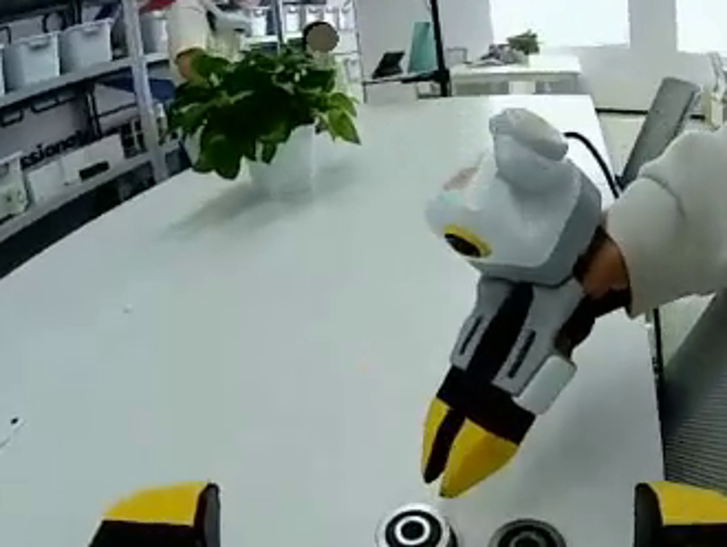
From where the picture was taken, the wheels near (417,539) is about 8.6 inches away.
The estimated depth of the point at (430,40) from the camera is 79.5 inches.
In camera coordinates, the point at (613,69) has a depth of 183.8 inches.
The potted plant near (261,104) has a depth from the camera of 30.8 inches.
